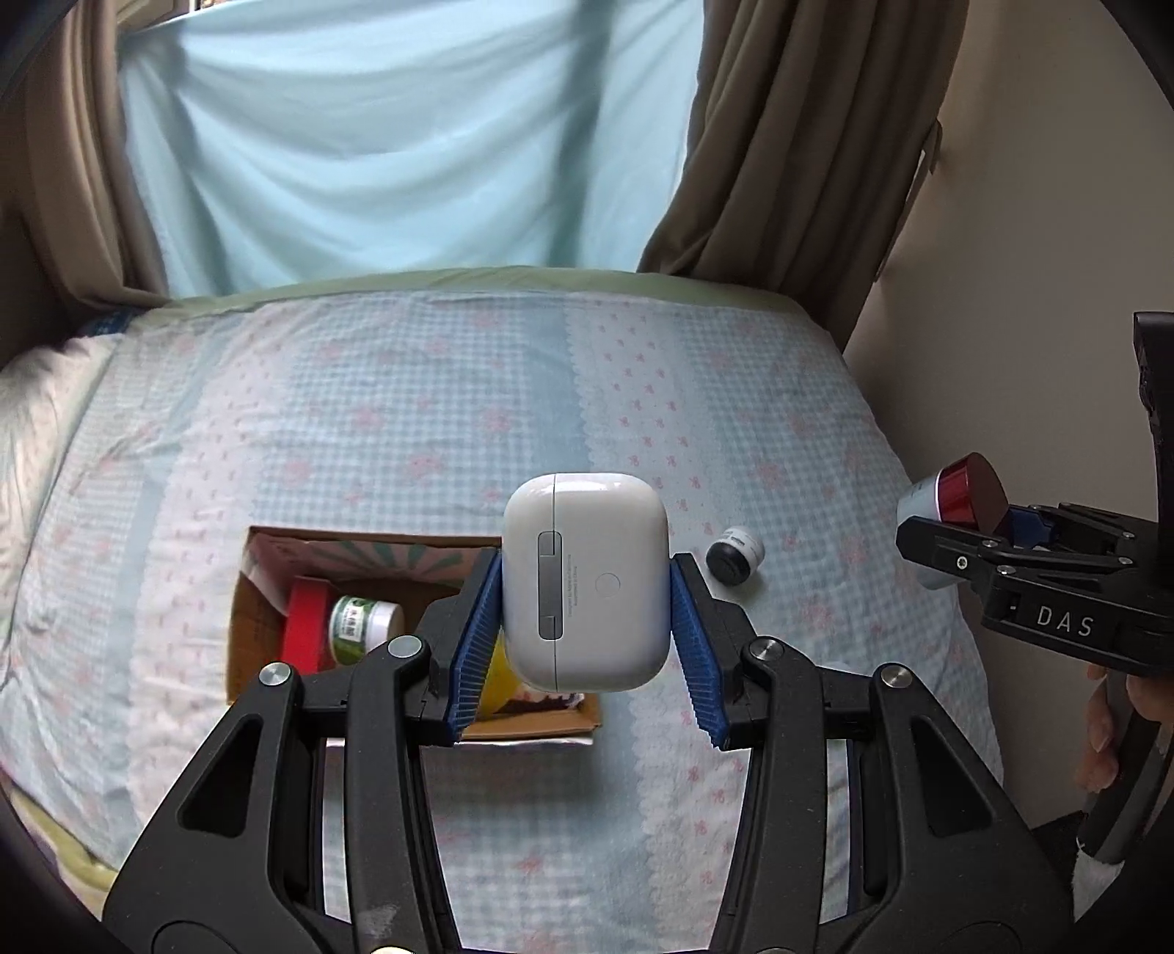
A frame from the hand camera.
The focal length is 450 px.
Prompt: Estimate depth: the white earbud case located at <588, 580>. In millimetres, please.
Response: Around 103 mm

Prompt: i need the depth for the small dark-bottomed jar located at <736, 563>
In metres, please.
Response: Around 0.442 m

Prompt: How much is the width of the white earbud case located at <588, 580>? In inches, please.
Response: Around 1.6 in

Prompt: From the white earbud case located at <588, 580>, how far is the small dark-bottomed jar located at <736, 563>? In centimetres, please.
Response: Around 38.3 cm

